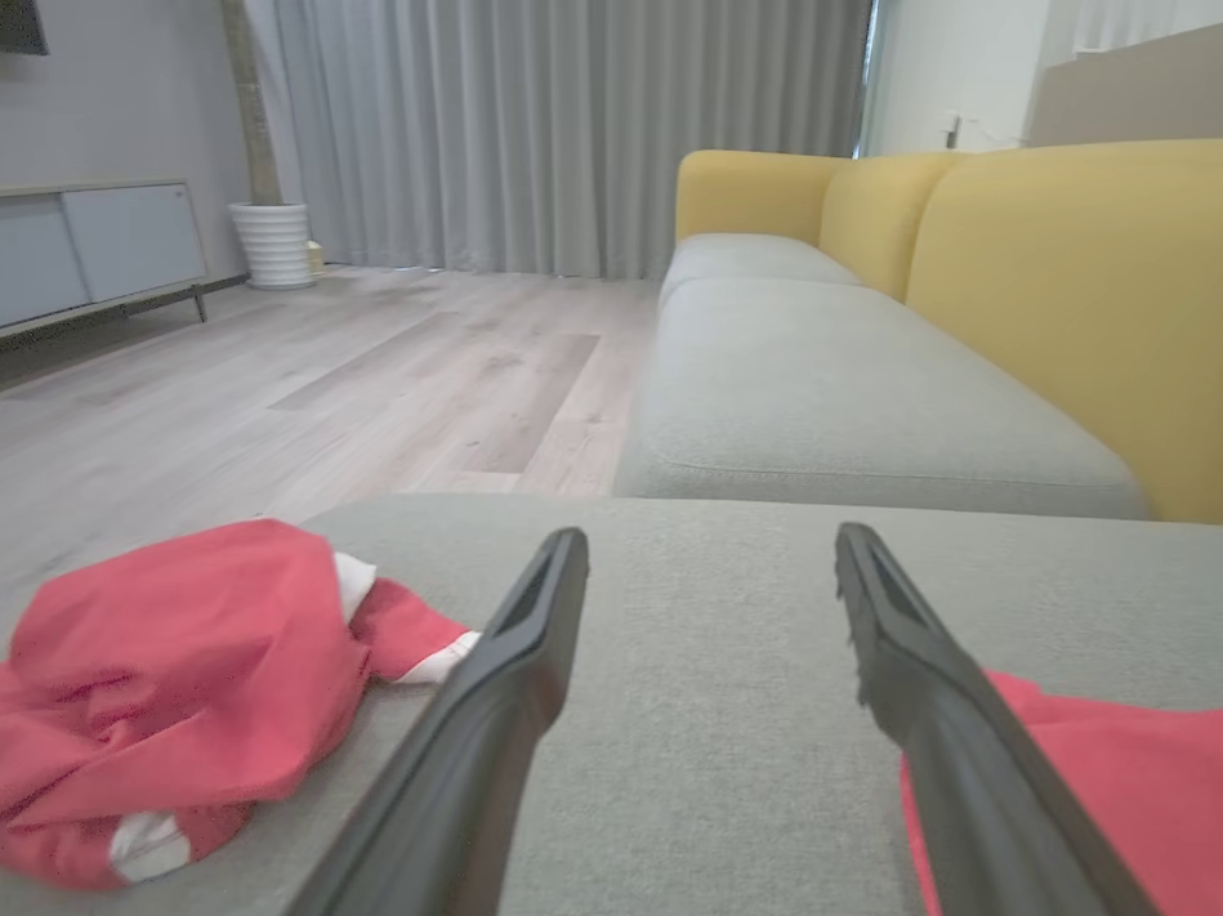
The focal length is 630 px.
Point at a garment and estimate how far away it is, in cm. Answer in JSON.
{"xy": [165, 704], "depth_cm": 22.0}
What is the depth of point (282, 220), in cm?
281.7
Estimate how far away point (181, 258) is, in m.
2.13
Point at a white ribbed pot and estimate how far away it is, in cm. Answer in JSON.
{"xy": [273, 229], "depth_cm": 281.0}
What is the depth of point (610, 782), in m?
0.24
